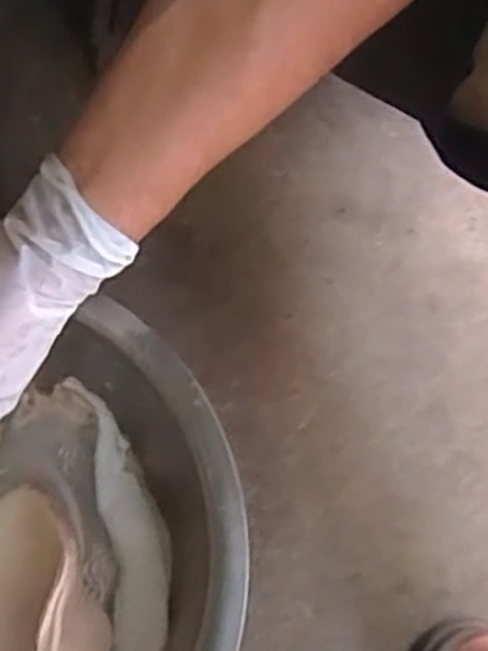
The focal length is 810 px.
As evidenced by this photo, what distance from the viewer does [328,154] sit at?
62.8 cm

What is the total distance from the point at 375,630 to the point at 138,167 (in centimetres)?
35.3

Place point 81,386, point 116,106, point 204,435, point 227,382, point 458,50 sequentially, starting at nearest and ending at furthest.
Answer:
point 458,50 < point 116,106 < point 204,435 < point 81,386 < point 227,382

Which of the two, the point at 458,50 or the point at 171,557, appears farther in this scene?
the point at 171,557

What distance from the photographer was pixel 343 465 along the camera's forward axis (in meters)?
0.57

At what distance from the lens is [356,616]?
0.55 metres

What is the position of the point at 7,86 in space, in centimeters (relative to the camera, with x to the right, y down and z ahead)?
(-18.6, -18.7, 61.2)

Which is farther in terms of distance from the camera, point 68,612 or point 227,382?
point 227,382

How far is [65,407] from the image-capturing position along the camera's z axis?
533 mm

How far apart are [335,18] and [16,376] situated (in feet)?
0.73

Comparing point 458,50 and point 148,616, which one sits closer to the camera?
point 458,50

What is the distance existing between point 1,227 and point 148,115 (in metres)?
0.10

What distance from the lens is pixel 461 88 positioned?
0.33m

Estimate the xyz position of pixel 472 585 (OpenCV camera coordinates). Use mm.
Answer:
(149, 168, 561)

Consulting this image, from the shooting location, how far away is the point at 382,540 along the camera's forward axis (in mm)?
562

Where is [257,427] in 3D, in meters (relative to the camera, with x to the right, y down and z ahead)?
(0.009, 0.070, 0.581)

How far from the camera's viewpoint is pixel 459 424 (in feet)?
1.90

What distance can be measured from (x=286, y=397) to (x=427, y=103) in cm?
28.2

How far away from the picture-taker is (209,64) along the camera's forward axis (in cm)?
33.1

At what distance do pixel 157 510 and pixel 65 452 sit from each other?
75 mm

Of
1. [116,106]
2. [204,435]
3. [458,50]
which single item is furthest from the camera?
[204,435]

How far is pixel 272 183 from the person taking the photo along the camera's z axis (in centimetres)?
62.0

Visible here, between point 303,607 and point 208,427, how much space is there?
0.16 m
